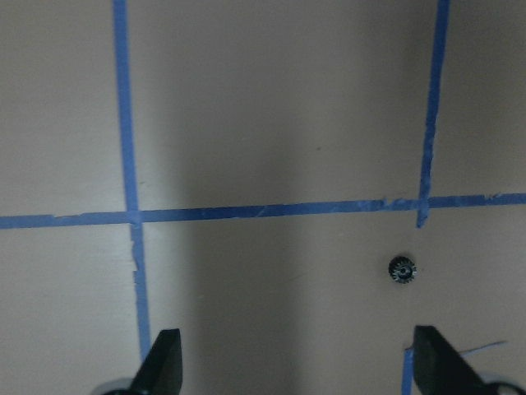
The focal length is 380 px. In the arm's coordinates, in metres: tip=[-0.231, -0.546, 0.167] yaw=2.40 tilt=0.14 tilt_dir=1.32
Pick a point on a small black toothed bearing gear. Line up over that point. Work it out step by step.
Small black toothed bearing gear: pixel (403, 269)
Going straight down, the gripper lands at: (266, 222)
Error right in the image ≈ 0.120 m
Error up in the image ≈ -0.046 m
Image right, in the arm's axes = (cos(yaw), sin(yaw)) = (cos(2.40), sin(2.40)) = (-0.737, 0.675)
Image up, in the arm's axes = (-sin(yaw), cos(yaw)) = (-0.675, -0.737)
Move = error right · image right + error up · image up = 0.120 · (-0.737, 0.675) + (-0.046) · (-0.675, -0.737) = (-0.057, 0.115) m
Goal = tip + move = (-0.231, -0.546) + (-0.057, 0.115) = (-0.288, -0.431) m
Distance to move = √((-0.057)² + 0.115²) = 0.128 m
Lined up already (within 0.02 m)? 0.128 ≥ 0.02, so no
